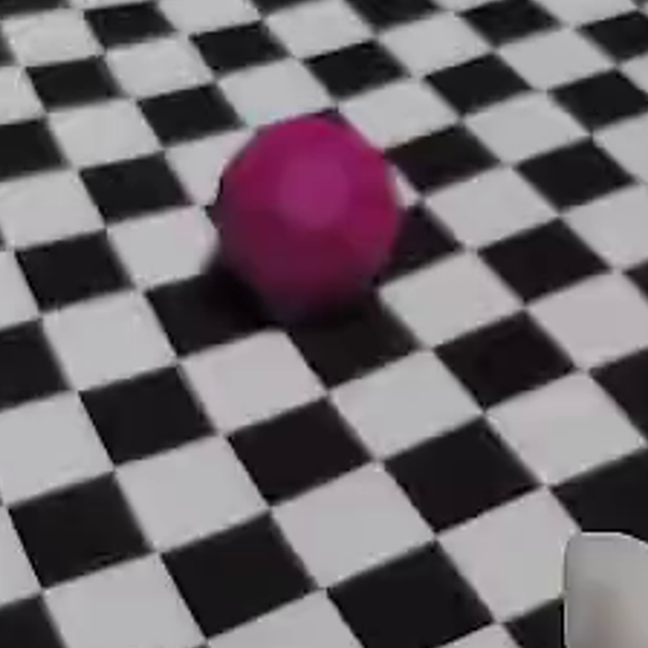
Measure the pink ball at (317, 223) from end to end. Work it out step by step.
True size ≈ 3.3 cm
Edges: (243, 149), (372, 278)
Size in the image = √((372 - 243)² + (278 - 149)²) = 182 px
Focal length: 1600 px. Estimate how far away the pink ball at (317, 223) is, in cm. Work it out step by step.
Distance = focal length × true size / size in the image = 1600 × 3.3 / 182 = 29.0 cm
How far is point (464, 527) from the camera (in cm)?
25.1
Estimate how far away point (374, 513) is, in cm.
25.5
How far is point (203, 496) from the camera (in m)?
0.259
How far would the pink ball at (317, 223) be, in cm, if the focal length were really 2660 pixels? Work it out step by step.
Distance = focal length × true size / size in the image = 2660 × 3.3 / 182 = 48.2 cm
